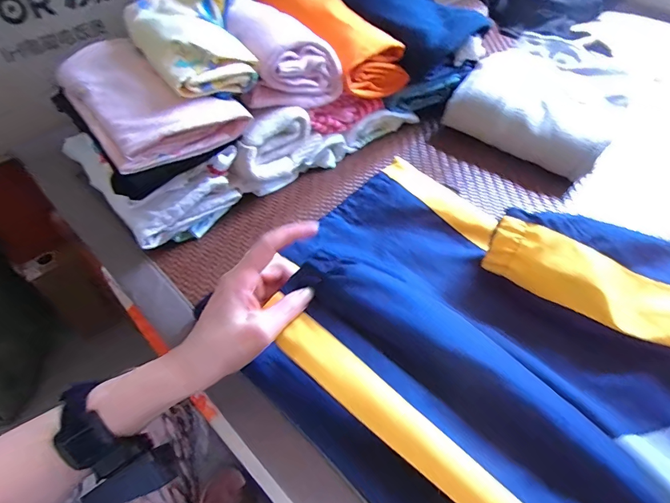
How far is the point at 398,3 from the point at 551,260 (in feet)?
1.422

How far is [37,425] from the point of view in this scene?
308mm

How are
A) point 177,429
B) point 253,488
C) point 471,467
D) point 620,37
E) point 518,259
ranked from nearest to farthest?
1. point 471,467
2. point 518,259
3. point 177,429
4. point 620,37
5. point 253,488

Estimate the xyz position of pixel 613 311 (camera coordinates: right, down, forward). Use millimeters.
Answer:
(268, 58, 387)

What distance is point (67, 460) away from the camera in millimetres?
301

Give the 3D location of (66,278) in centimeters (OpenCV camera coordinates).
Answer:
(-55.8, 5.7, 83.4)

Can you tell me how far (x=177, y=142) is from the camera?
0.398m

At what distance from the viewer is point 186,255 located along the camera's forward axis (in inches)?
18.55

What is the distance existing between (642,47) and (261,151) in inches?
34.11

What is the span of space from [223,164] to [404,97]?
0.296 metres

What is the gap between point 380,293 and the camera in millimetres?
339

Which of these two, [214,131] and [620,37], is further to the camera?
[620,37]

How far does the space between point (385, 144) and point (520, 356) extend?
0.362 m

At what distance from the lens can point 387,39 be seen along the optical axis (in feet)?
1.696

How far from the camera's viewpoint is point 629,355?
0.395m

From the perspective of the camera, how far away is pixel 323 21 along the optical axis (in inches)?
19.95

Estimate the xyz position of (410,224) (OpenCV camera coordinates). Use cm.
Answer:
(9.4, -3.3, 49.6)

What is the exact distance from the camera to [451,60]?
1.958ft

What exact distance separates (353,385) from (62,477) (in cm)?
23.5

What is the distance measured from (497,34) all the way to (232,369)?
3.053ft

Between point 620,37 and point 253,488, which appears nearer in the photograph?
point 620,37

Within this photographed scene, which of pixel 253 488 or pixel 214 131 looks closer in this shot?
pixel 214 131

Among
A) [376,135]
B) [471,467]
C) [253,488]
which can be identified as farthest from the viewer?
[253,488]
